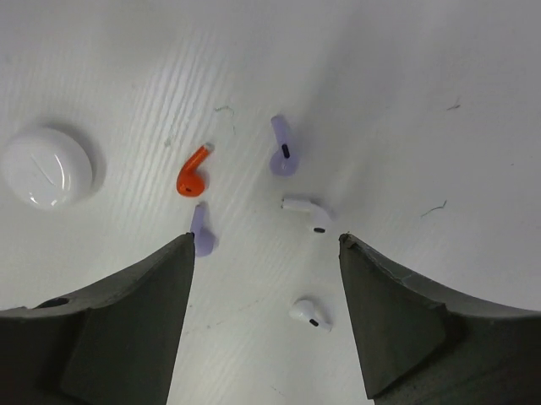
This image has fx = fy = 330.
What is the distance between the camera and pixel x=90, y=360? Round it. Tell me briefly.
From the lens, pixel x=90, y=360 is about 6cm away.
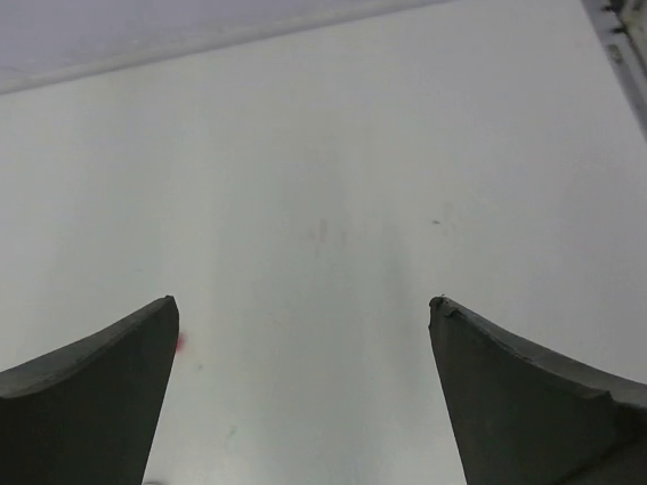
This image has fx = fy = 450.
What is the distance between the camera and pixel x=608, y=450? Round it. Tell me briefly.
From the lens, pixel x=608, y=450 is about 6cm away.
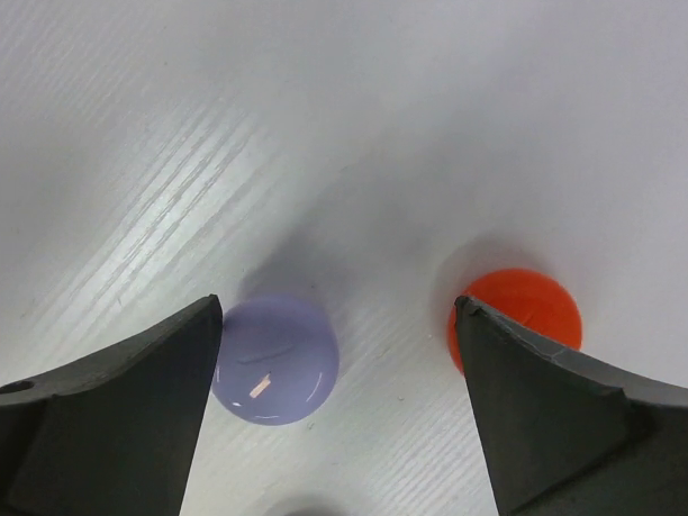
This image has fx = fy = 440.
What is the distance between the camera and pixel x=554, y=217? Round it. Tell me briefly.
From the lens, pixel x=554, y=217 is about 17cm away.
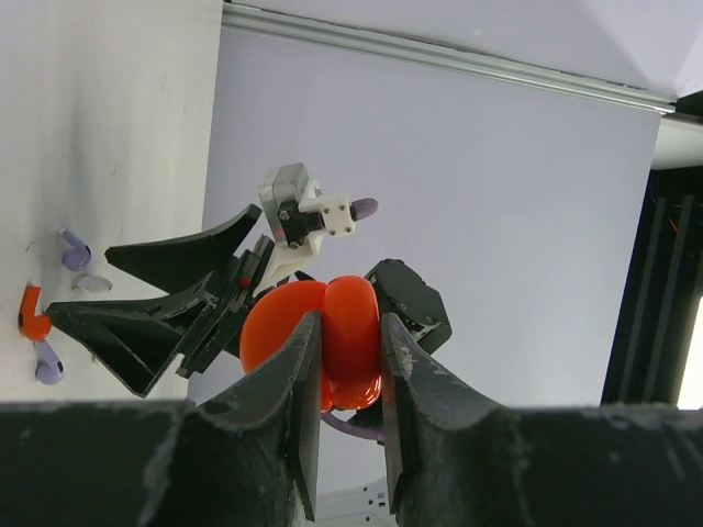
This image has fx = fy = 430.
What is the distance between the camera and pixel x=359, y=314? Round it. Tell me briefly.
From the lens, pixel x=359, y=314 is about 14cm away.
